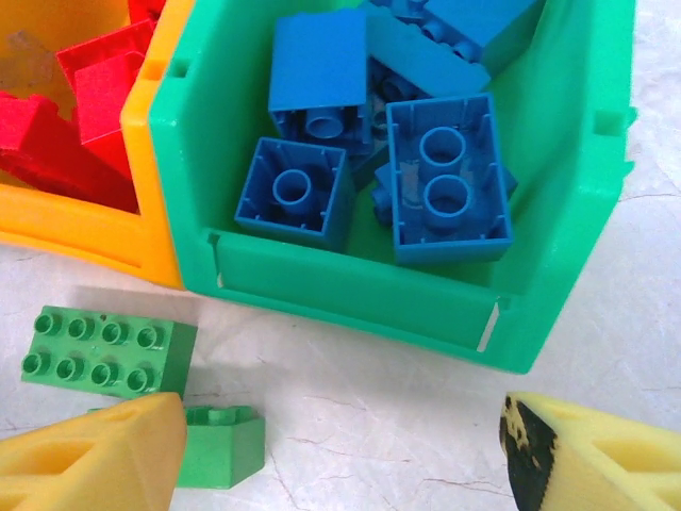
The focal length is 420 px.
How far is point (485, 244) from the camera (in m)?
0.111
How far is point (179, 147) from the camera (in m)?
0.118
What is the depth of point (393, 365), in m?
0.164
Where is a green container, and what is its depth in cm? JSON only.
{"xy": [566, 114], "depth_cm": 10.9}
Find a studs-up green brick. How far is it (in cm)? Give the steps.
Location: (108, 353)
Edge pixels: (32, 344), (188, 364)
Apparent span = √((188 - 32)² + (364 - 344)²) = 157 px
Real span ≈ 6.6 cm
Depth = focal length · real span / apparent span = 420 · 6.6 / 157 = 17.7 cm
